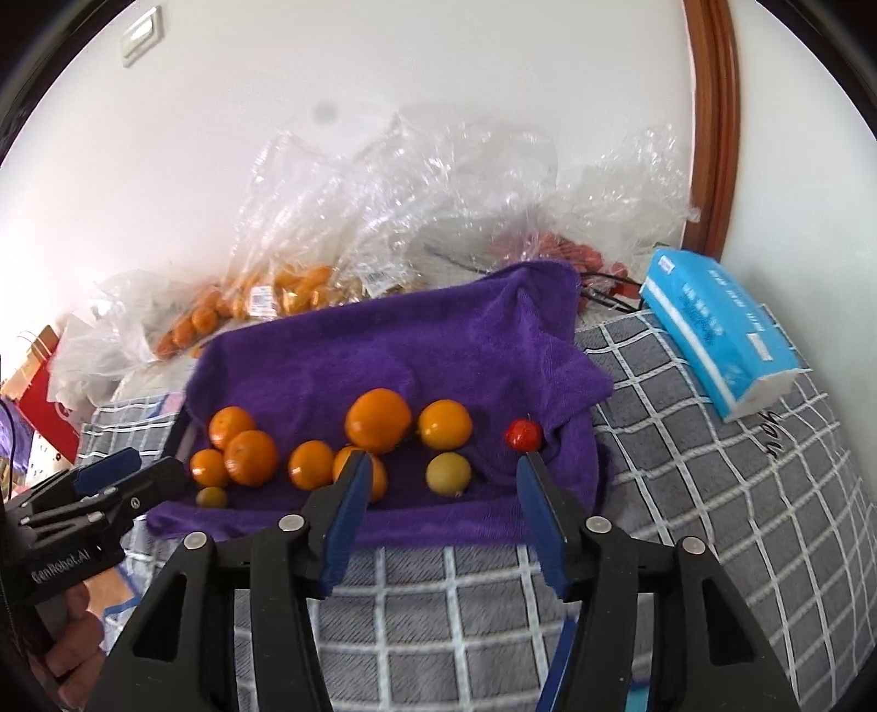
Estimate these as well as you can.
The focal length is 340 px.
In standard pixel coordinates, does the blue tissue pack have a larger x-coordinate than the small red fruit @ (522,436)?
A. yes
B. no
A.

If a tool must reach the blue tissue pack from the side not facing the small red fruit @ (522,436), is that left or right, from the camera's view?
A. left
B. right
B.

